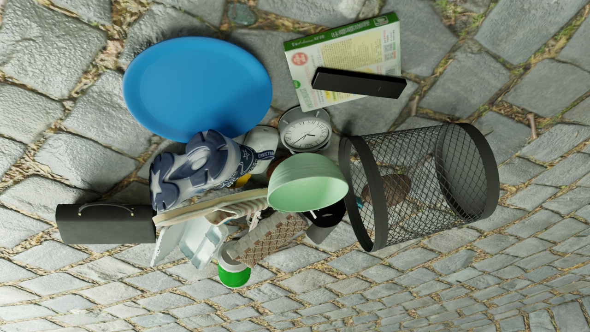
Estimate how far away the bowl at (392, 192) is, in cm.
98.7
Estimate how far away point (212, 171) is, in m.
0.716
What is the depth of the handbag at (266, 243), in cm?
99.6
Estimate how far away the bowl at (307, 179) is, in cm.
78.8
